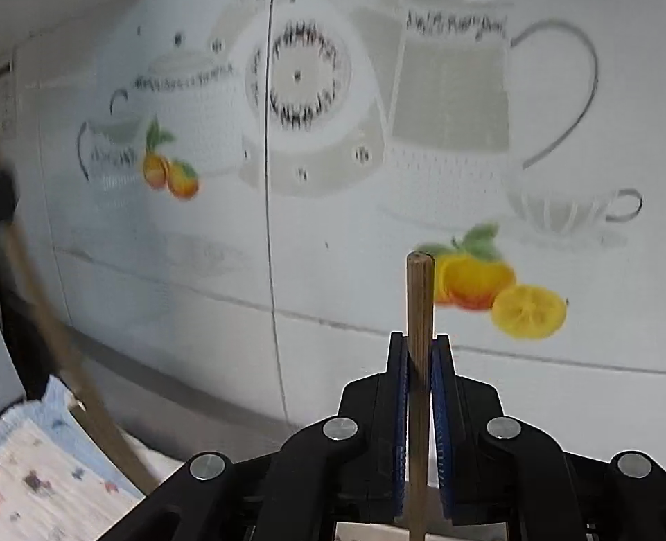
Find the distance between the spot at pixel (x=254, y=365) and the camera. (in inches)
13.7 in
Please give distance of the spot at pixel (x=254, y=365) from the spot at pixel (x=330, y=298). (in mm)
106 mm
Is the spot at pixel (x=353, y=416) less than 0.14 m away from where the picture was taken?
yes
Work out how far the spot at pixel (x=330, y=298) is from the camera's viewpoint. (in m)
0.291 m
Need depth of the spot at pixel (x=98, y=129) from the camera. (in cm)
33.6 cm
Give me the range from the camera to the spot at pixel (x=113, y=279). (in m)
0.397 m
